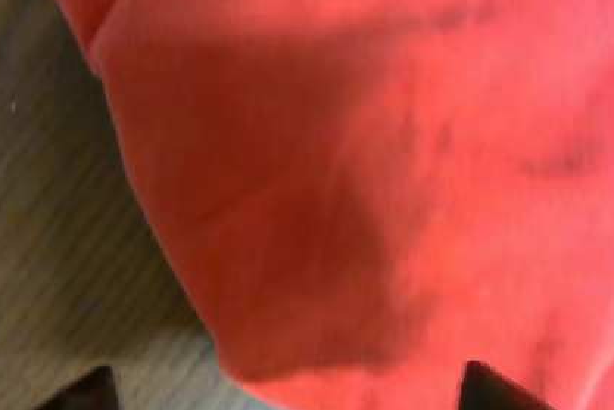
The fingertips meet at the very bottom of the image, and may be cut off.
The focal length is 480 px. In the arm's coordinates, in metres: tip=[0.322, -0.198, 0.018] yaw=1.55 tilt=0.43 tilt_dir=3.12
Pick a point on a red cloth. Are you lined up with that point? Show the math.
Red cloth: at (442, 146)
Where the gripper would land: (285, 363)
Error right in the picture ≈ 0.040 m
Error up in the picture ≈ 0.057 m
Picture right, in the arm's axes = (cos(yaw), sin(yaw)) = (cos(1.55), sin(1.55)) = (0.021, 1.000)
Picture up, in the arm's axes = (-sin(yaw), cos(yaw)) = (-1.000, 0.021)
Move = error right × picture right + error up × picture up = 0.040 × (0.021, 1.000) + 0.057 × (-1.000, 0.021) = (-0.056, 0.041) m
New position = tip + move = (0.322, -0.198) + (-0.056, 0.041) = (0.266, -0.157) m
Distance to move = √((-0.056)² + 0.041²) = 0.069 m
Lined up (within 0.02 m)? 0.069 ≥ 0.02, so no
